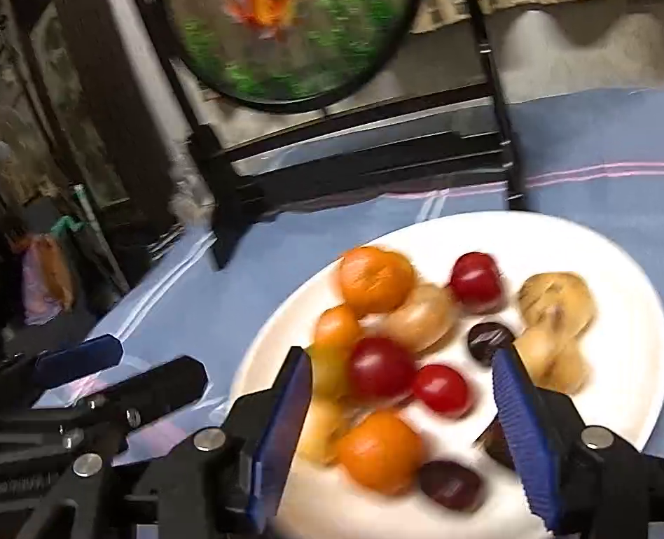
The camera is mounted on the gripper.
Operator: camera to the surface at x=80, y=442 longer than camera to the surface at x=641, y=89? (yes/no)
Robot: No.
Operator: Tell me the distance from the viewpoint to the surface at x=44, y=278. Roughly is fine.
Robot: Roughly 67 inches.
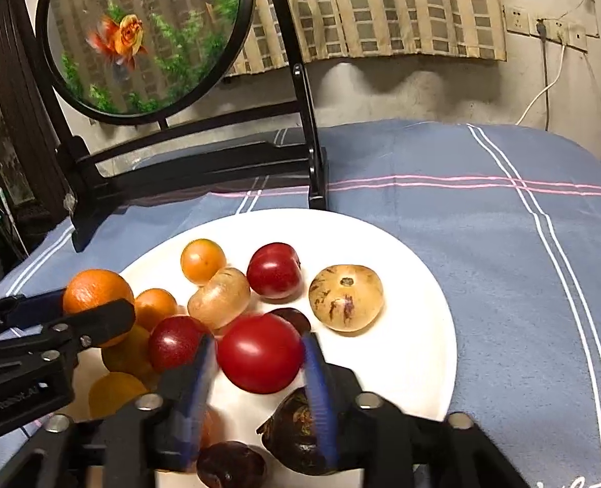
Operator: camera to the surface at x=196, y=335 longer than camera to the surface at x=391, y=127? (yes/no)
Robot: No.
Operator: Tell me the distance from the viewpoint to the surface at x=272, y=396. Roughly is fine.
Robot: Roughly 6 inches.
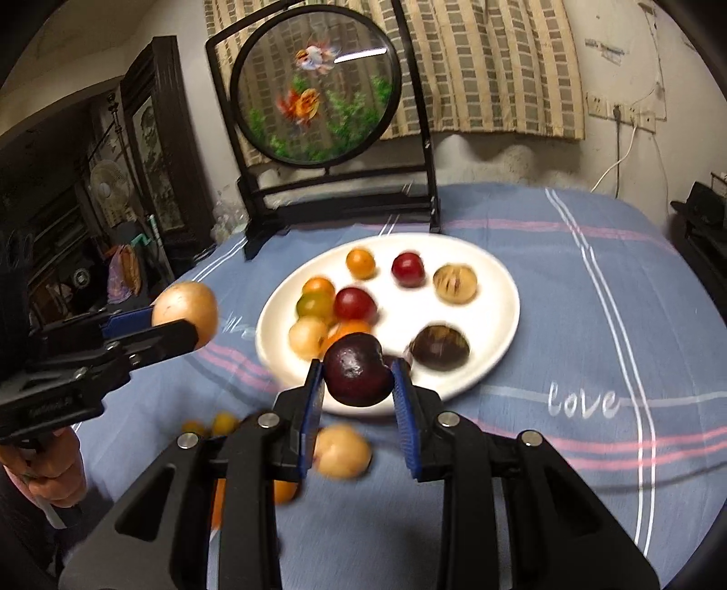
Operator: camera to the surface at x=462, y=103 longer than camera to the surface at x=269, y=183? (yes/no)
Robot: No.
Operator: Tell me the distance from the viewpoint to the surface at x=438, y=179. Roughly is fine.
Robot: Roughly 39 inches.
